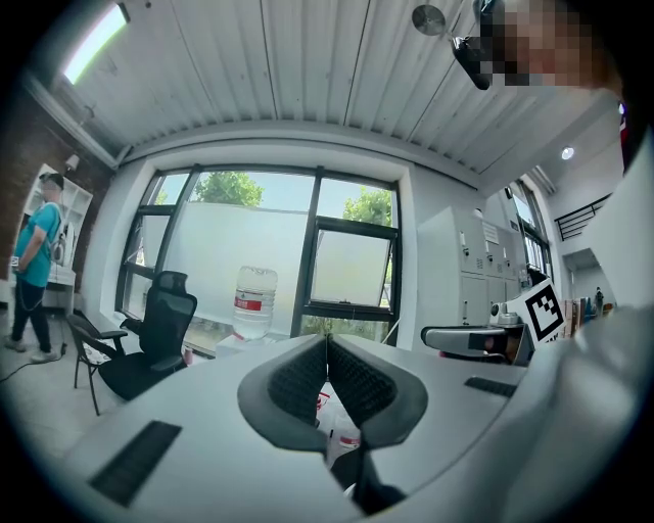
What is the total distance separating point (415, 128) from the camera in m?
1.358

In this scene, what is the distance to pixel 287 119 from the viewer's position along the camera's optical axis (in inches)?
56.93

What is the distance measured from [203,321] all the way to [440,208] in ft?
10.181

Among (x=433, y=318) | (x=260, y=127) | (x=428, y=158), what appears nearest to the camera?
(x=433, y=318)

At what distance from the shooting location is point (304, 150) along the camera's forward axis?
5.183ft

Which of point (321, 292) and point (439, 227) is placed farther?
point (321, 292)

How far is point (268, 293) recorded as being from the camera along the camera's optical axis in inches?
35.80

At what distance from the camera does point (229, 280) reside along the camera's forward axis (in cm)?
156.5

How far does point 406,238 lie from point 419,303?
2.382 ft

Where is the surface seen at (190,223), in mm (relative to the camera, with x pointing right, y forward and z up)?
(-1811, 1625, 494)

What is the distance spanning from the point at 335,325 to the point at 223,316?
1.260 meters

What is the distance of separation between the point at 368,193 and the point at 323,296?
143.3 centimetres

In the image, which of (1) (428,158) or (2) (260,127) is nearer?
(2) (260,127)

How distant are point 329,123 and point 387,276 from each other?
197.7 cm

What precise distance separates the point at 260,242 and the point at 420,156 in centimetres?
221.4

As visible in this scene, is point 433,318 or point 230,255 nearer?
point 433,318

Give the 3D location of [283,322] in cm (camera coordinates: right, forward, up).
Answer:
(-46.4, 153.9, -65.6)

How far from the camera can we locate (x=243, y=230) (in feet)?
5.496

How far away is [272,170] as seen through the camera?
182.2cm

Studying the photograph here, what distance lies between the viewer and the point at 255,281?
0.892 meters

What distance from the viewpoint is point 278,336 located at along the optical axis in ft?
4.949

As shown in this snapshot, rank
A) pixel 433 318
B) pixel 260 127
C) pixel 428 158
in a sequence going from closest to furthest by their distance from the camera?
pixel 433 318, pixel 260 127, pixel 428 158

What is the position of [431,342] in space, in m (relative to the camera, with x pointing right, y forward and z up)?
(0.150, 0.183, -0.119)
